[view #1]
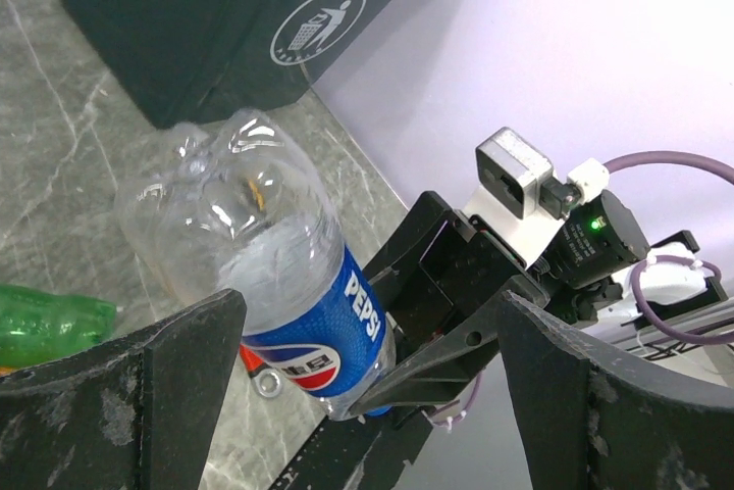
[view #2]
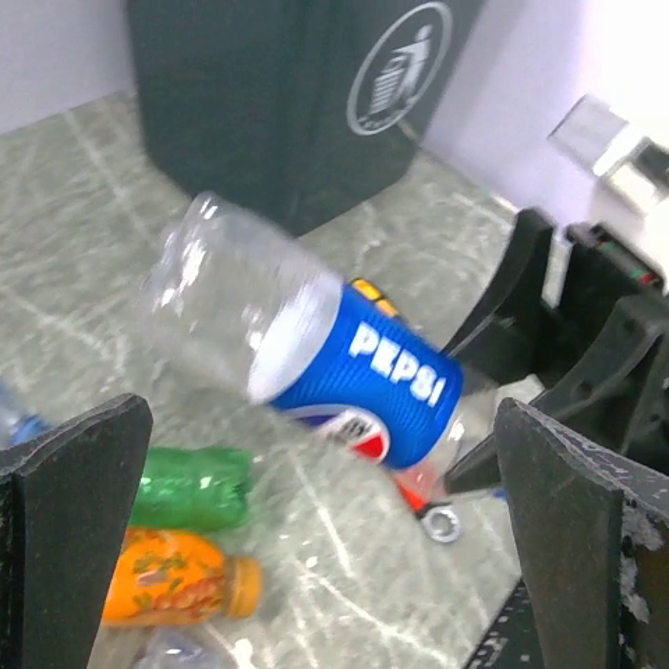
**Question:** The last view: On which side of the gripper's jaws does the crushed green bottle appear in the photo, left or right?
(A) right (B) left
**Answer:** (B) left

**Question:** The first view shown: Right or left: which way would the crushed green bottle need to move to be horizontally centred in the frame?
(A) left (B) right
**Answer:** (B) right

